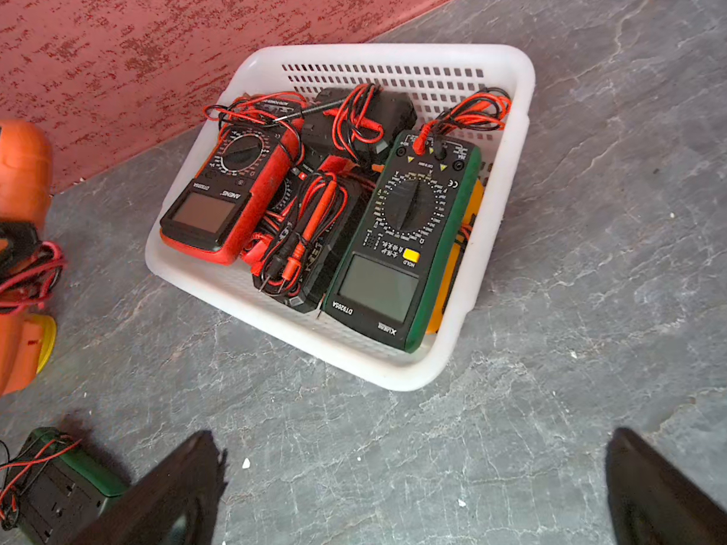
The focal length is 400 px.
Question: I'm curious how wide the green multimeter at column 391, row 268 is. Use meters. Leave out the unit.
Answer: 0.08

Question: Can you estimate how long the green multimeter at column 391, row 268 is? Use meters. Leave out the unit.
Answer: 0.16

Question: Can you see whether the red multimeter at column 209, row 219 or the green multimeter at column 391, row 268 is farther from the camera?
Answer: red multimeter

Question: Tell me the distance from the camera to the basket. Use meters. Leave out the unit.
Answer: 0.37

